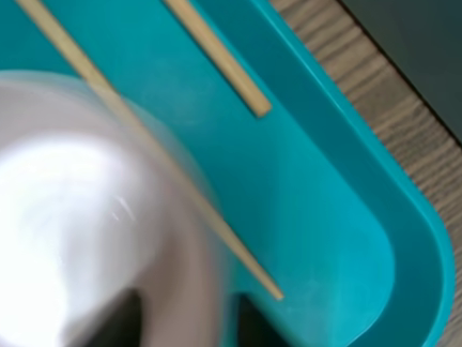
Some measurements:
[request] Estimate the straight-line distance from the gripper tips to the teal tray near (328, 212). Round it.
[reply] 8 centimetres
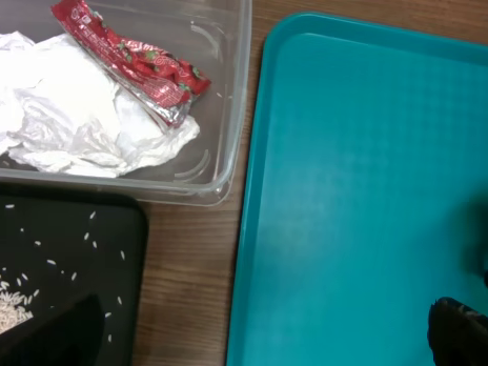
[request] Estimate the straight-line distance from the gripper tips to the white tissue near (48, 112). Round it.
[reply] 27 centimetres
